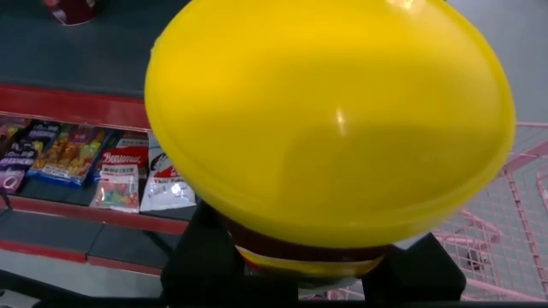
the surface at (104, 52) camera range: 37.0 cm
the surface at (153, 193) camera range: 68.5 cm
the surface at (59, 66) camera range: 35.5 cm
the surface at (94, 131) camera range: 77.9 cm
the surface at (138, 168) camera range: 70.2 cm
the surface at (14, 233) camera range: 106.6 cm
